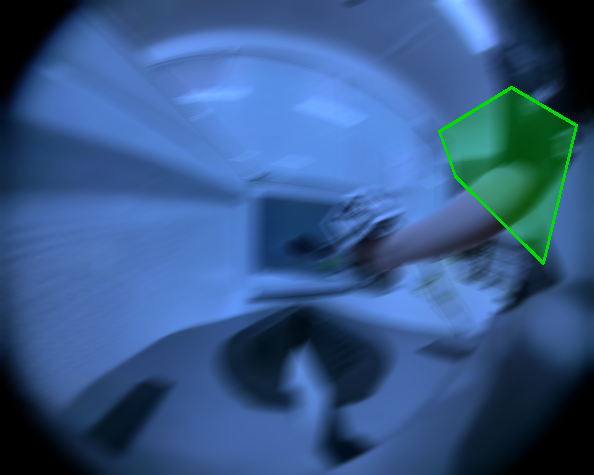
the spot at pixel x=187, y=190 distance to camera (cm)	7.7
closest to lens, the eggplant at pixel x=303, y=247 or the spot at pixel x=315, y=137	eggplant at pixel x=303, y=247
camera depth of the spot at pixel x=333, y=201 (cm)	28.5
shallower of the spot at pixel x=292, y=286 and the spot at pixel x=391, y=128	spot at pixel x=292, y=286
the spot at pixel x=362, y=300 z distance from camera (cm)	30.1
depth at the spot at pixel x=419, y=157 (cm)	117.5
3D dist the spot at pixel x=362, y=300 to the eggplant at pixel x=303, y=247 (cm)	19.9
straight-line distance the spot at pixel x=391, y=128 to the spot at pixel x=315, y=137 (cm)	87.9
